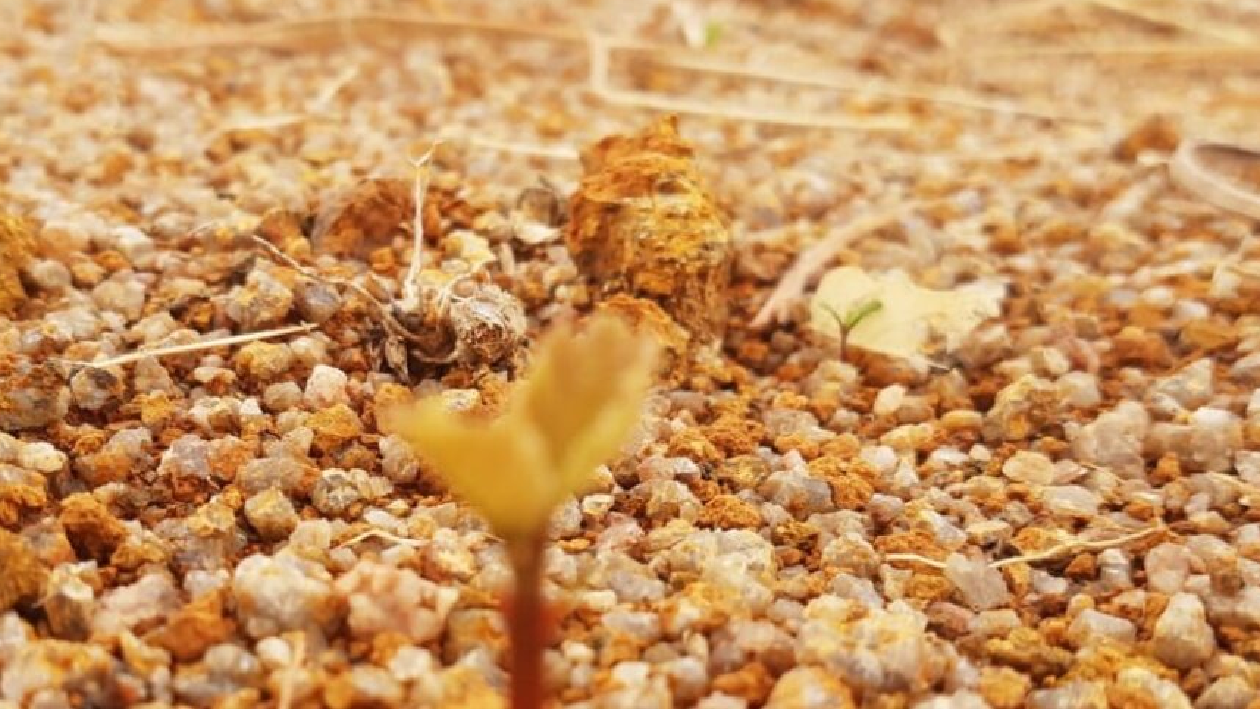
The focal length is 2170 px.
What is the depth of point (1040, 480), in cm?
19.1
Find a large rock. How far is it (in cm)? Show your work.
Location: (652, 226)
Endpoints: (605, 138), (712, 339)
Apparent span = √((712 − 605)² + (339 − 138)²) = 228 px
True span ≈ 2.2 cm
Depth = focal length × true span ÷ apparent span = 2170 × 2.2 ÷ 228 = 20.9 cm
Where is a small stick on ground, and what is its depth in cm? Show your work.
Location: (717, 109)
Endpoints: (588, 81), (908, 126)
Apparent span = √((908 − 588)² + (126 − 81)²) = 323 px
True span ≈ 4.4 cm
Depth = focal length × true span ÷ apparent span = 2170 × 4.4 ÷ 323 = 29.6 cm
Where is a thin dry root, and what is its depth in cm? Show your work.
Location: (585, 40)
Endpoints: (99, 33), (1072, 118)
Apparent span = √((1072 − 99)² + (118 − 33)²) = 977 px
True span ≈ 13.6 cm
Depth = focal length × true span ÷ apparent span = 2170 × 13.6 ÷ 977 = 30.2 cm
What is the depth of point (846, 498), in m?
0.18
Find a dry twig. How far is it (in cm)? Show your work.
Location: (191, 347)
Endpoints: (63, 363), (316, 325)
Apparent span = √((316 − 63)² + (363 − 325)²) = 256 px
True span ≈ 2.3 cm
Depth = focal length × true span ÷ apparent span = 2170 × 2.3 ÷ 256 = 19.5 cm
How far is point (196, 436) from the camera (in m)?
0.18
